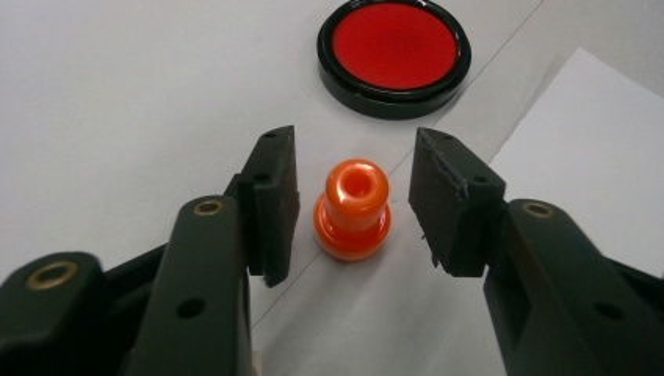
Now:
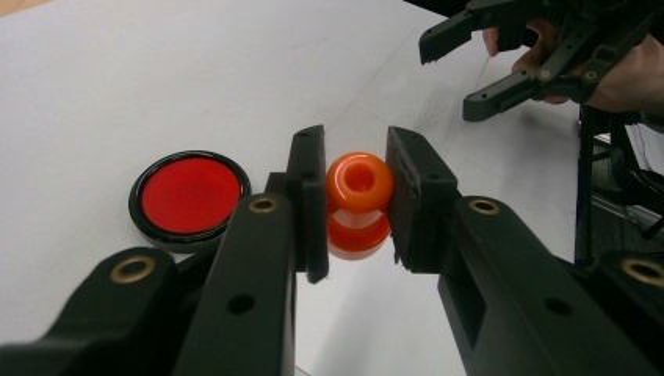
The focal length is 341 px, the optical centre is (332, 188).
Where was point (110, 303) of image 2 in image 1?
on the gripper
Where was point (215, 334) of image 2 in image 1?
on the gripper
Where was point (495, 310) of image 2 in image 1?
on the gripper
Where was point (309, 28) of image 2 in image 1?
out of view
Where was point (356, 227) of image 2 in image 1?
moved
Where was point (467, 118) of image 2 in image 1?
out of view
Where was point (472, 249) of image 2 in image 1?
on the gripper
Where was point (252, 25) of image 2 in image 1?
out of view
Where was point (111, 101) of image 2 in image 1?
out of view
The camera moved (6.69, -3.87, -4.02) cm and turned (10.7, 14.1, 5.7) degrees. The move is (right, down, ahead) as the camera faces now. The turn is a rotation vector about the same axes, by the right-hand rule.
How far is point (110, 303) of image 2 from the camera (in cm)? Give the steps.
Match in image 1: it moves with the camera, so can't triangulate
Depth by eye ≈ 5.2 cm
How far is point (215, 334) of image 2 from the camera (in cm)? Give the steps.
Match in image 1: it moves with the camera, so can't triangulate
Depth by eye ≈ 4.7 cm
